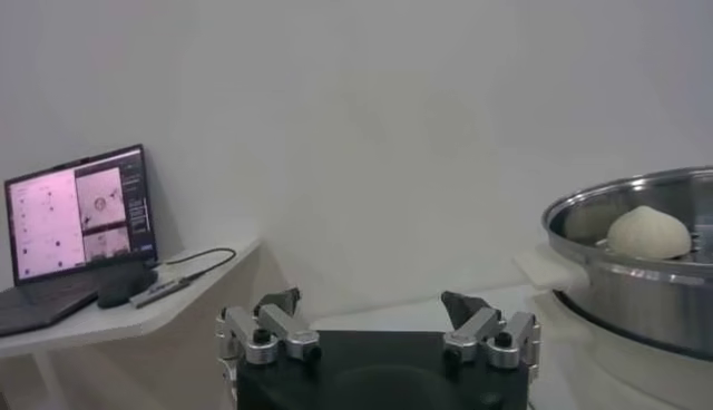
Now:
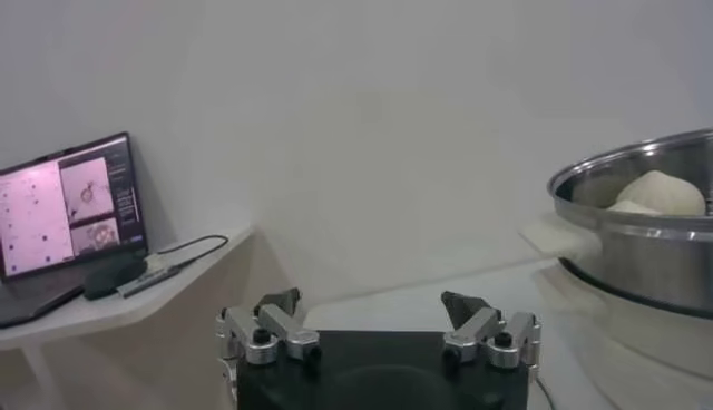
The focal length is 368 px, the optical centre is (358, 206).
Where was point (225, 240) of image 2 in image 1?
[233, 253]
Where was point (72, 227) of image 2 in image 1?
[85, 234]
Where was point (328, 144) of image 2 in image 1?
[334, 163]
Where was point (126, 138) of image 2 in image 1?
[140, 150]
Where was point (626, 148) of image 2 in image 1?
[617, 182]
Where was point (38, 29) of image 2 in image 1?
[62, 44]
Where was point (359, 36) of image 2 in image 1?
[368, 61]
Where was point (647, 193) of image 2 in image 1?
[637, 227]
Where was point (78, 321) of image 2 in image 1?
[93, 330]
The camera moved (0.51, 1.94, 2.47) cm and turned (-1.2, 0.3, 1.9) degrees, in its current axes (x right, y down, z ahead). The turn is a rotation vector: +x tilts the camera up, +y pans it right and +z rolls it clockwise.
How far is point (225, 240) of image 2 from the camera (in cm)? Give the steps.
Same point in image 1: (233, 253)
Lens distortion: small
Without the rotation = (233, 253) rotated by (1.2, -0.3, -1.9) degrees = (233, 249)
Parallax in y = 249 - 240 = 9 px, too small to triangulate
Depth by eye ~ 62.9 cm
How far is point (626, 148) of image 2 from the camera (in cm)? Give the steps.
Same point in image 1: (617, 182)
Lens distortion: small
Without the rotation = (617, 182) rotated by (1.2, -0.3, -1.9) degrees = (614, 166)
Parallax in y = 166 - 148 = 18 px
Pixels from centre = 166 - 206 = -40 px
Depth = (focal length * move down - pixels from centre * move ahead) / parallax = (368 * 1.94 - (-40) * 2.47) / 18 = (713.92 - (-98.8)) / 18 = 812.72 / 18 = 45.2 cm
